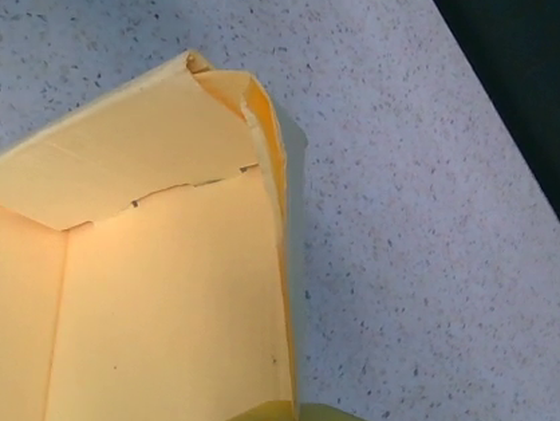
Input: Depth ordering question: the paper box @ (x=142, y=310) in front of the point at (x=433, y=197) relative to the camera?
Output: yes
